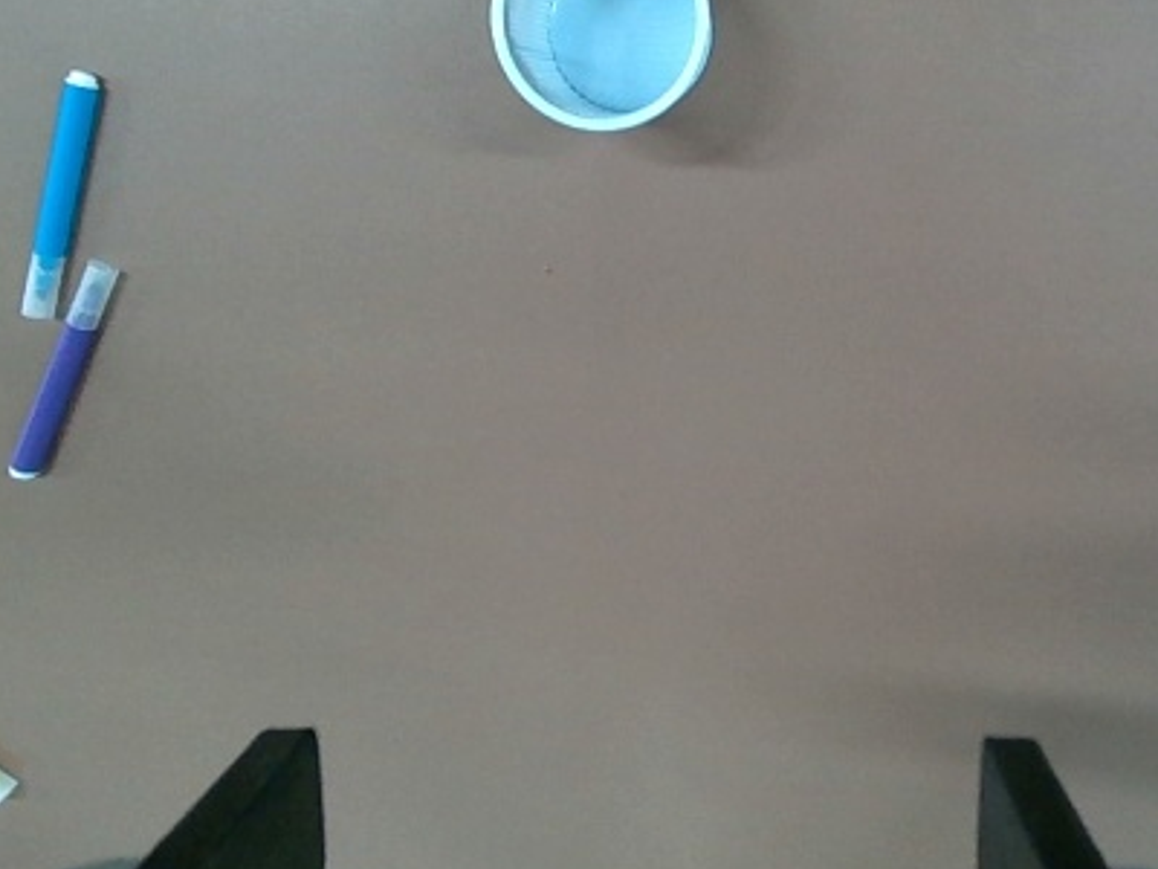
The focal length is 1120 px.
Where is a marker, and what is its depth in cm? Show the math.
Location: (76, 117)
Edge pixels: (39, 316), (85, 74)
Apparent size = sqrt((85 - 39)^2 + (316 - 74)^2) = 246 px
True size: about 13.3 cm
Depth = focal length * true size / apparent size = 1120 * 13.3 / 246 = 60.6 cm
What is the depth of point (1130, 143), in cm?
55.4
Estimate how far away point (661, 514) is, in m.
0.609
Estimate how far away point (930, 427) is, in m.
0.591
